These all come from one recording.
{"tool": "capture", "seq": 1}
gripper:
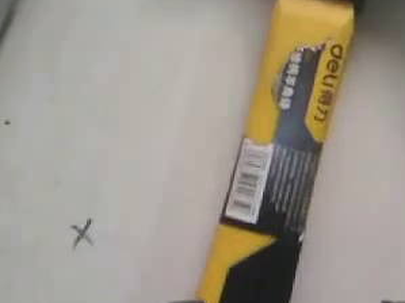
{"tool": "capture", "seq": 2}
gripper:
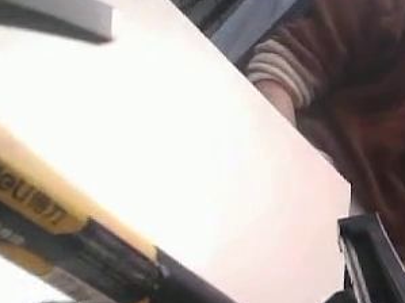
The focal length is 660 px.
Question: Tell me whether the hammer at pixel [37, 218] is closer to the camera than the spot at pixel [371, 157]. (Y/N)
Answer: Y

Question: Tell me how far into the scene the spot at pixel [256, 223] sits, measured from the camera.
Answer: Around 25.4 inches.

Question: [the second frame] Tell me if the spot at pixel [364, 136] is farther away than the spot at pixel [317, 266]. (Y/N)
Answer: Y

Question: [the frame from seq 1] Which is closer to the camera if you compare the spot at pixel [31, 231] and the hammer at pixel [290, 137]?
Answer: The hammer at pixel [290, 137], it seems.

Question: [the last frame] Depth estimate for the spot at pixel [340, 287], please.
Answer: Its depth is about 27.0 inches.

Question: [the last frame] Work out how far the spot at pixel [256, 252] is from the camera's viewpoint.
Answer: Close to 24.2 inches.

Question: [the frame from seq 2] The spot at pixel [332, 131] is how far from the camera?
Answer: I'd say 42.5 inches.

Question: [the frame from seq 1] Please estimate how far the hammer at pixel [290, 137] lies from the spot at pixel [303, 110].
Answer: About 0.3 inches apart.

